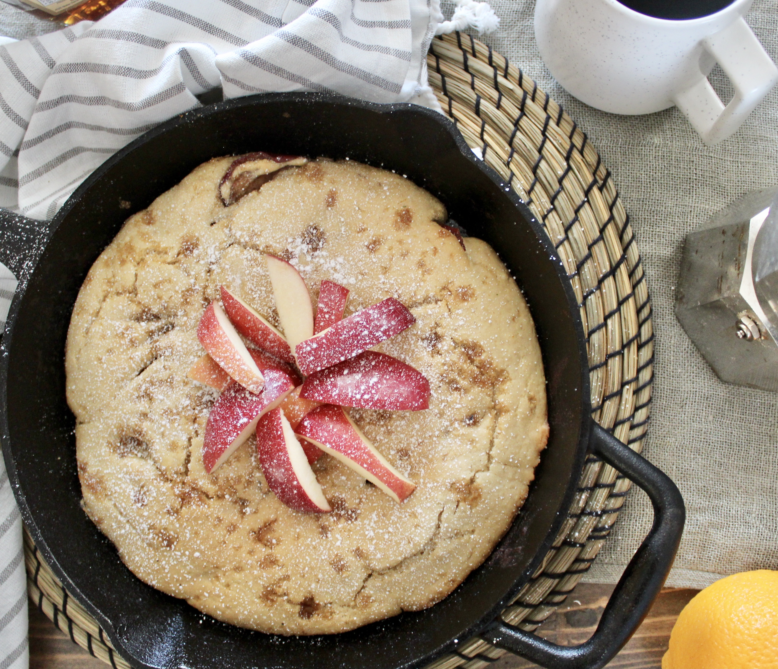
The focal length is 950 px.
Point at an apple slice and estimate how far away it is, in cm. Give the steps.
Pixel: (370, 383)
Endpoints: (306, 382), (429, 387)
Apparent size = sqrt((429 - 306)^2 + (387 - 382)^2) = 123 px
Actual size ≈ 5.7 cm
Depth = focal length * actual size / apparent size = 950 * 5.7 / 123 = 44.0 cm
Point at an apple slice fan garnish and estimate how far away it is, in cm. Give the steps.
Pixel: (313, 397)
Endpoints: (222, 288), (401, 500)
Apparent size = sqrt((401 - 222)^2 + (500 - 288)^2) = 277 px
Actual size ≈ 13.0 cm
Depth = focal length * actual size / apparent size = 950 * 13.0 / 277 = 44.6 cm
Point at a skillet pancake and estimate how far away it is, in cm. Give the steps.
Pixel: (236, 499)
Endpoints: (77, 305), (524, 495)
Apparent size = sqrt((524 - 77)^2 + (495 - 305)^2) = 486 px
Actual size ≈ 23.8 cm
Depth = focal length * actual size / apparent size = 950 * 23.8 / 486 = 46.5 cm
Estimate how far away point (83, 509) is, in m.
0.48
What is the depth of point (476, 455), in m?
0.46
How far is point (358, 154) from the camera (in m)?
0.49
